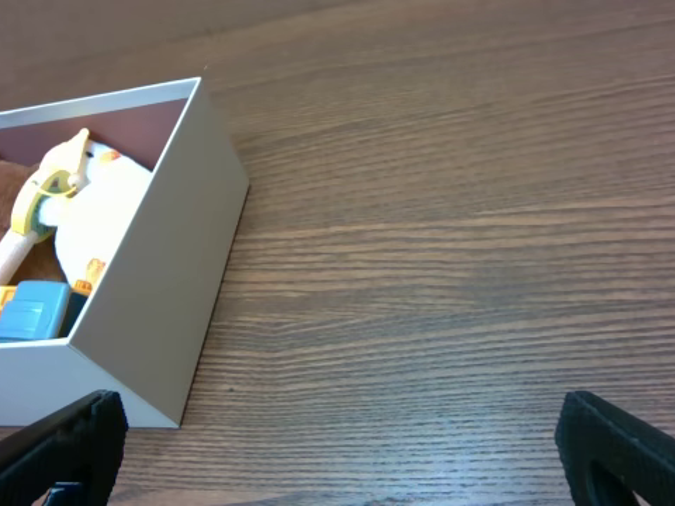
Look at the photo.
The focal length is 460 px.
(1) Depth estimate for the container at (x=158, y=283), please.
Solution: Approximately 234 millimetres.
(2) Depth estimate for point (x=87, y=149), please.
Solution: Approximately 306 millimetres.
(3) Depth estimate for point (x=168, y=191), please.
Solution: Approximately 242 millimetres.
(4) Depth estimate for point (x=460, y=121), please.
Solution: Approximately 357 millimetres.
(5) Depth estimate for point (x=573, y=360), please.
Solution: Approximately 220 millimetres.
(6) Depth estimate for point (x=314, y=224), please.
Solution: Approximately 318 millimetres.
